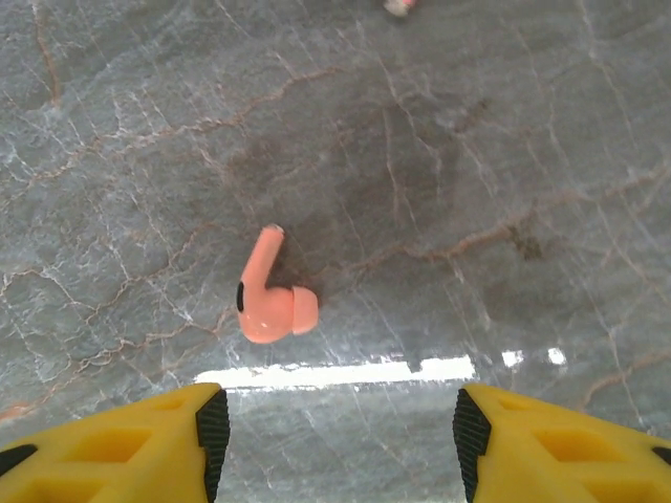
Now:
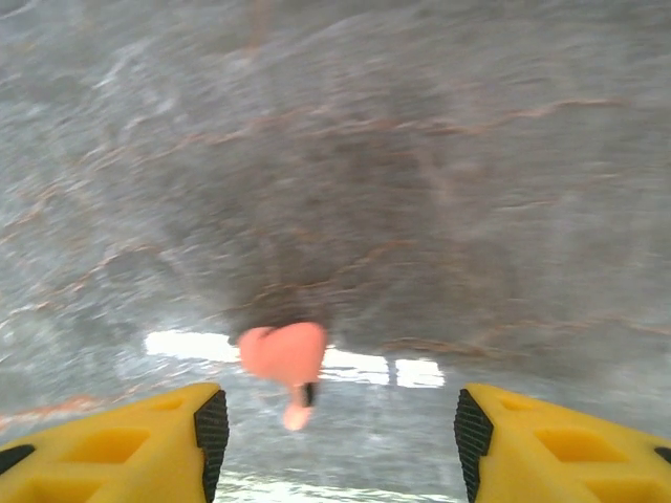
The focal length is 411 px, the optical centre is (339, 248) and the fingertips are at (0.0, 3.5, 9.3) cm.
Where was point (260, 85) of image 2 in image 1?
[71, 124]
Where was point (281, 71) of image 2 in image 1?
[82, 110]
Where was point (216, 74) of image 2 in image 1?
[38, 124]
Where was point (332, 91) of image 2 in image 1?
[123, 116]
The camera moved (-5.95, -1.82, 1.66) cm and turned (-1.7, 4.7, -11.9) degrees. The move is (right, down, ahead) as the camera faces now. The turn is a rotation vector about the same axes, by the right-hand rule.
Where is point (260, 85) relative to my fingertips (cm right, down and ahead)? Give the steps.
In image 1: (71, 124)
Lens distortion: small
Without the rotation = (71, 124) rotated by (1.7, -4.7, 11.9) degrees = (53, 43)
Parallax in x = 53 − 260 = -207 px
Pixels from centre = 53 − 339 = -286 px
Depth = (focal length × move right − pixels from centre × move ahead) / parallax = (411 × (-5.95) − (-286) × 1.66) / (-207) = (-2445.45 − (-474.76)) / (-207) = -1970.69 / (-207) = 9.5 cm
Right of the camera = (x − centre x) × depth / focal length = (260 − 339) × 9.5 / 411 = -1.8 cm
Down from the camera = (y − centre y) × depth / focal length = (85 − 248) × 9.5 / 411 = -3.8 cm
From the fingertips = (right, down, depth) − fingertips = (-1.8, -3.8, 9.5) − (0.0, 3.5, 9.3) = (-1.8, -7.3, 0.2) cm
Between the fingers? no
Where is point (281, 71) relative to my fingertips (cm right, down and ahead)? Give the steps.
In image 1: (82, 110)
Lens distortion: small
Without the rotation = (82, 110) rotated by (1.7, -4.7, 11.9) degrees = (68, 31)
Parallax in x = 68 − 281 = -213 px
Pixels from centre = 68 − 339 = -271 px
Depth = (focal length × move right − pixels from centre × move ahead) / parallax = (411 × (-5.95) − (-271) × 1.66) / (-213) = (-2445.45 − (-449.86)) / (-213) = -1995.59 / (-213) = 9.4 cm
Right of the camera = (x − centre x) × depth / focal length = (281 − 339) × 9.4 / 411 = -1.3 cm
Down from the camera = (y − centre y) × depth / focal length = (71 − 248) × 9.4 / 411 = -4.0 cm
From the fingertips = (right, down, depth) − fingertips = (-1.3, -4.0, 9.4) − (0.0, 3.5, 9.3) = (-1.3, -7.5, 0.1) cm
Between the fingers? no
